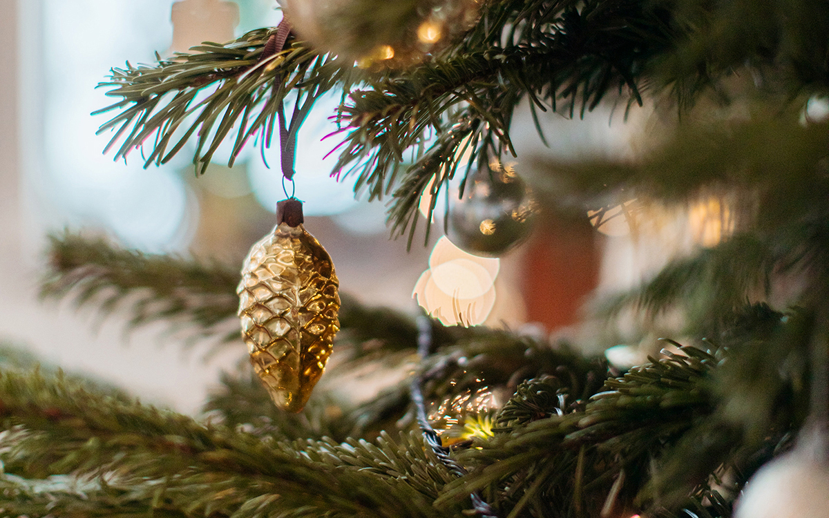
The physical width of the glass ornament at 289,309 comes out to 0.040 meters.
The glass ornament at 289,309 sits 0.261 meters from the camera.
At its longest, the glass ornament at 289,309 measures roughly 0.085 meters.
